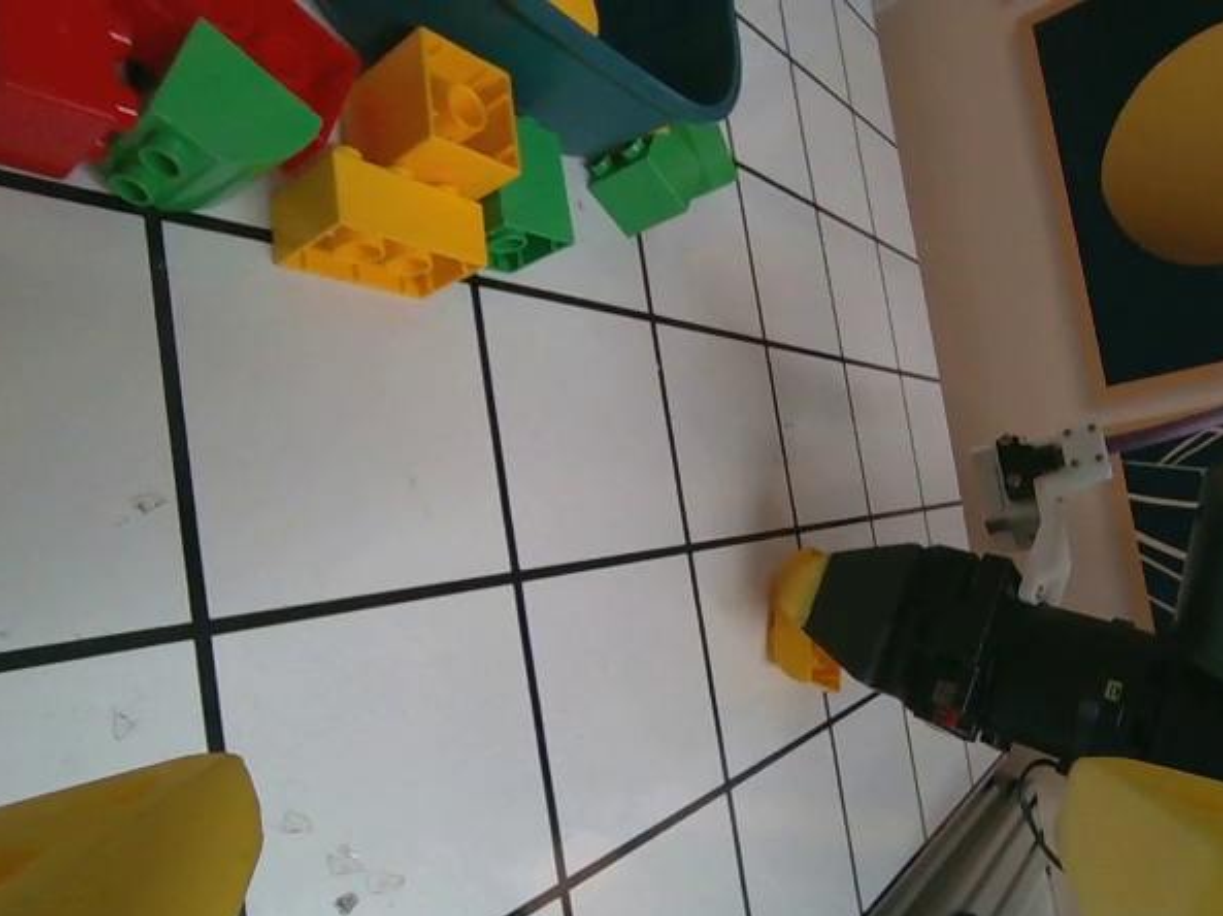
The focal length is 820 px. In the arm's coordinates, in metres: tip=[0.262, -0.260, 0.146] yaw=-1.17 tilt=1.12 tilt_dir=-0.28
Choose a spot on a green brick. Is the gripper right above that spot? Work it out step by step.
Green brick: at (529, 215)
Spot straight below the gripper: (146, 778)
Offset right in the image ≈ 0.067 m
Offset up in the image ≈ 0.165 m
Image right, in the arm's axes = (cos(yaw), sin(yaw)) = (cos(-1.17), sin(-1.17)) = (0.390, -0.921)
Image up, in the arm's axes = (-sin(yaw), cos(yaw)) = (0.921, 0.390)
Move = offset right * image right + offset up * image up = 0.067 * (0.390, -0.921) + 0.165 * (0.921, 0.390) = (0.178, 0.003) m
Goal = tip + move = (0.262, -0.260) + (0.178, 0.003) = (0.440, -0.257) m
Distance to move = sqrt(0.178^2 + 0.003^2) = 0.178 m
Lined up (within 0.02 m)? 0.178 >= 0.02, so no
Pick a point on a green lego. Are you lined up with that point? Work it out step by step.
Green lego: at (221, 122)
Spot straight below the gripper: (146, 778)
Offset right in the image ≈ -0.024 m (measured parallel to the ground, though from here the point appears right of the landing spot)
Offset up in the image ≈ 0.136 m
Image right, in the arm's axes = (cos(yaw), sin(yaw)) = (cos(-1.17), sin(-1.17)) = (0.390, -0.921)
Image up, in the arm's axes = (-sin(yaw), cos(yaw)) = (0.921, 0.390)
Move = offset right * image right + offset up * image up = -0.024 * (0.390, -0.921) + 0.136 * (0.921, 0.390) = (0.116, 0.075) m
Goal = tip + move = (0.262, -0.260) + (0.116, 0.075) = (0.378, -0.185) m
Distance to move = sqrt(0.116^2 + 0.075^2) = 0.138 m
Lined up (within 0.02 m)? 0.138 >= 0.02, so no
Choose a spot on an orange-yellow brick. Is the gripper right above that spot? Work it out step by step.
Orange-yellow brick: at (357, 221)
Spot straight below the gripper: (146, 778)
Offset right in the image ≈ 0.012 m
Offset up in the image ≈ 0.131 m
Image right, in the arm's axes = (cos(yaw), sin(yaw)) = (cos(-1.17), sin(-1.17)) = (0.390, -0.921)
Image up, in the arm's axes = (-sin(yaw), cos(yaw)) = (0.921, 0.390)
Move = offset right * image right + offset up * image up = 0.012 * (0.390, -0.921) + 0.131 * (0.921, 0.390) = (0.125, 0.040) m
Goal = tip + move = (0.262, -0.260) + (0.125, 0.040) = (0.387, -0.220) m
Distance to move = sqrt(0.125^2 + 0.040^2) = 0.131 m
Lined up (within 0.02 m)? 0.131 >= 0.02, so no
